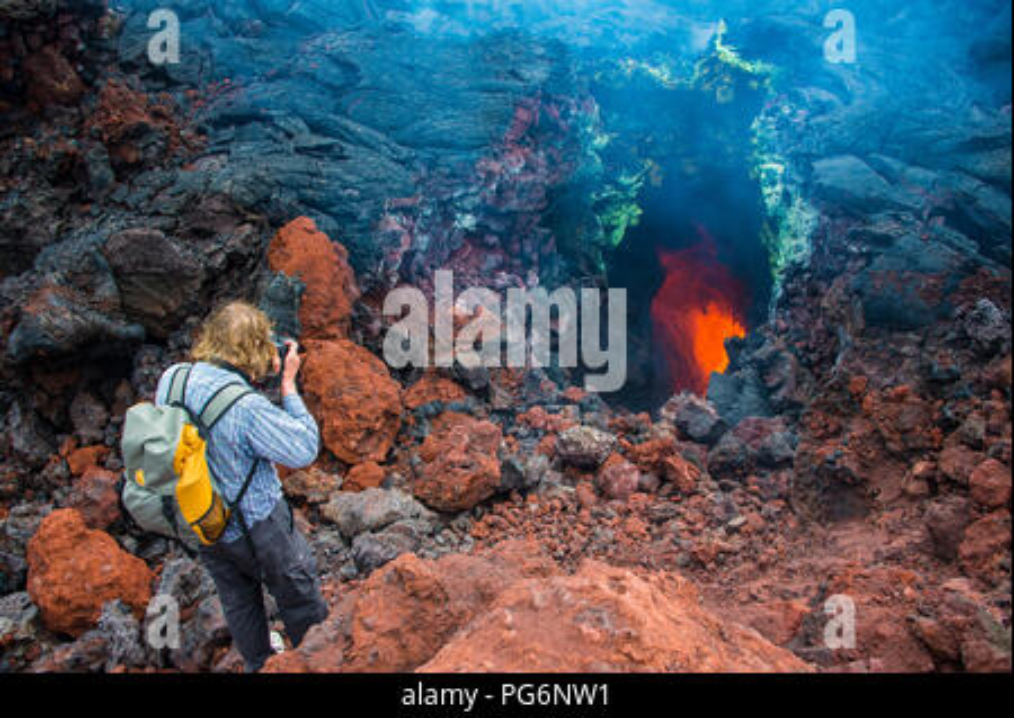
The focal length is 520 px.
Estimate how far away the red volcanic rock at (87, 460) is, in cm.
487.9
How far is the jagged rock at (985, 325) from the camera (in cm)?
323.8
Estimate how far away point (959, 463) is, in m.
2.81
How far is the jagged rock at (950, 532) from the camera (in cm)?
251.0
